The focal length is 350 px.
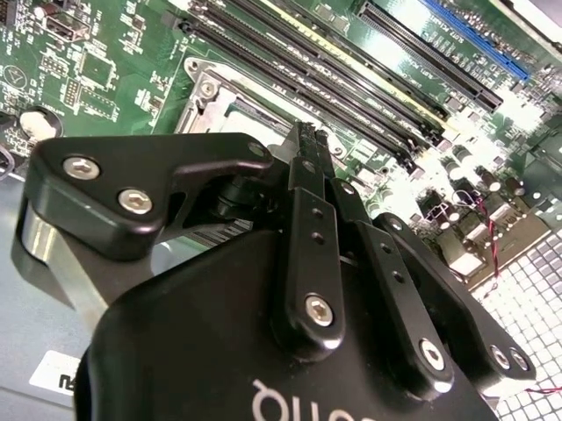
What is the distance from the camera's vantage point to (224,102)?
7.49 inches

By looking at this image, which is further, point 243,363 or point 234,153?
point 234,153

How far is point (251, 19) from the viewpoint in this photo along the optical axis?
0.559 feet

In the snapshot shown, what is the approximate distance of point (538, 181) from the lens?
0.20 meters

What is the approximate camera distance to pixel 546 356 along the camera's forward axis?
0.550ft

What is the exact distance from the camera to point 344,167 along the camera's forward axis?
0.717 feet

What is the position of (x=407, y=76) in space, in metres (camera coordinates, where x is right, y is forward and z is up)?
(0.068, 0.185, 0.071)

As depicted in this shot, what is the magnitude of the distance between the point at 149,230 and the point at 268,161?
0.181ft

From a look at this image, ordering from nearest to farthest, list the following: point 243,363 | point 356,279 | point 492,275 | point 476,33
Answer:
point 243,363 → point 356,279 → point 476,33 → point 492,275

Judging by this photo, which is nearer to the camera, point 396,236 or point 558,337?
point 396,236

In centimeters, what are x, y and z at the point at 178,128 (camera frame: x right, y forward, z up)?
(-5.9, 20.4, 4.7)

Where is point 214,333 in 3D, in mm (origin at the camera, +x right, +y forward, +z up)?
(-12, 62, -22)

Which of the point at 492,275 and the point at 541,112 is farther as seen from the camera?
the point at 492,275

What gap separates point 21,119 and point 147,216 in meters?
0.19

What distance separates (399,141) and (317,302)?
0.16 metres

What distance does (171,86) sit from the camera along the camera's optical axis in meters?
0.20

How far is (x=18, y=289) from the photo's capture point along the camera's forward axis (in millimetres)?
179

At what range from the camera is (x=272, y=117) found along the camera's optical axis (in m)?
0.20

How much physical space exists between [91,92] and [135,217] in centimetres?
16.5

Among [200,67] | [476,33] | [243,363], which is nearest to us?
[243,363]

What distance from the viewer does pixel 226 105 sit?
19.1 centimetres

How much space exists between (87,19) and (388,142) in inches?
6.87
